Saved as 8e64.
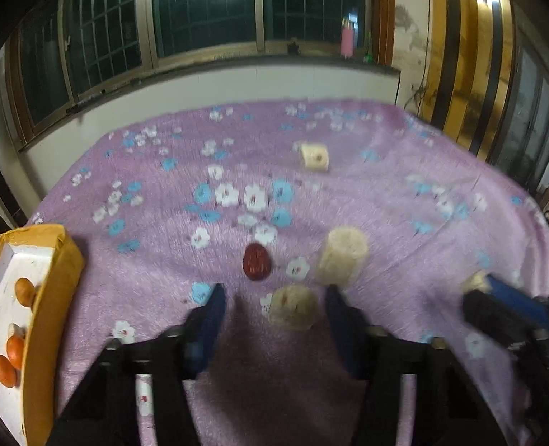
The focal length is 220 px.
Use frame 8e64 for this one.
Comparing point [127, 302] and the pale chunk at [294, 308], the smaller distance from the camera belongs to the pale chunk at [294, 308].
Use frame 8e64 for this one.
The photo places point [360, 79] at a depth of 36.5 inches.
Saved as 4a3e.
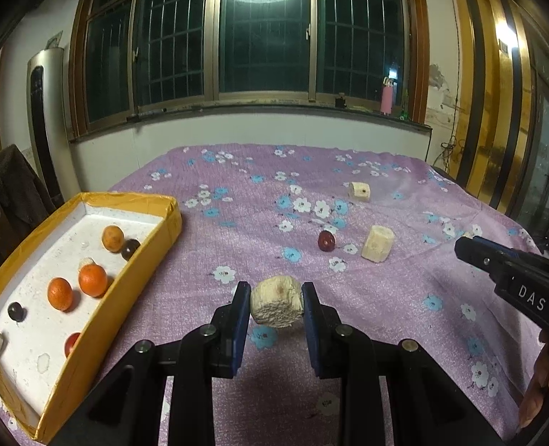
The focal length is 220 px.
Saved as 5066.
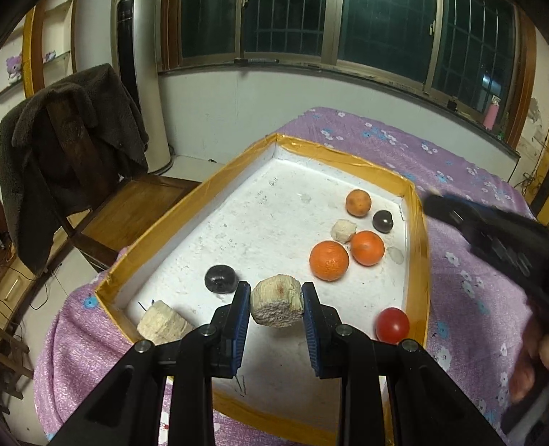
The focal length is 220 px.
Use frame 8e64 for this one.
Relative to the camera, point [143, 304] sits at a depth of 5.3 inches.
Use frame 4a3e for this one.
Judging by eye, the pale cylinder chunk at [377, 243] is 8.3 inches from the camera.
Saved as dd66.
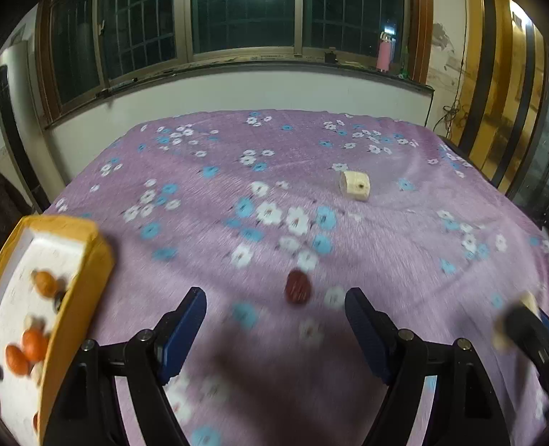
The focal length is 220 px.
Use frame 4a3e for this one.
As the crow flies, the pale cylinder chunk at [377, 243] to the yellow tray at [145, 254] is 9.0 inches.
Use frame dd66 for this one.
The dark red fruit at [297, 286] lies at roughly 5.9 inches from the camera.
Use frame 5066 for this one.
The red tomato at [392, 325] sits 5.3 inches from the camera.
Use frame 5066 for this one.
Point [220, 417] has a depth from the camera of 4.0 inches.
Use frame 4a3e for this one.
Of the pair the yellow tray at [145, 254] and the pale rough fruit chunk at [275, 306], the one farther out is the yellow tray.
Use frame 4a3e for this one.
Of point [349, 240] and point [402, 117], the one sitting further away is point [402, 117].
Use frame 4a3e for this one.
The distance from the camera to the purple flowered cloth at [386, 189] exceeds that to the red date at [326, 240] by 5.6 inches.
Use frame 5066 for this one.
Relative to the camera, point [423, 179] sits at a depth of 13.5 inches.
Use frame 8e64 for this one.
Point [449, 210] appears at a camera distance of 7.6 inches.
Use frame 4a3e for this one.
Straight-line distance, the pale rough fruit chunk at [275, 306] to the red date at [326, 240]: 5.5 inches.
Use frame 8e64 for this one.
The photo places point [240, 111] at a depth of 16.3 inches.
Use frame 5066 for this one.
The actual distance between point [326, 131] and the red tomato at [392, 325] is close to 17.3 inches.
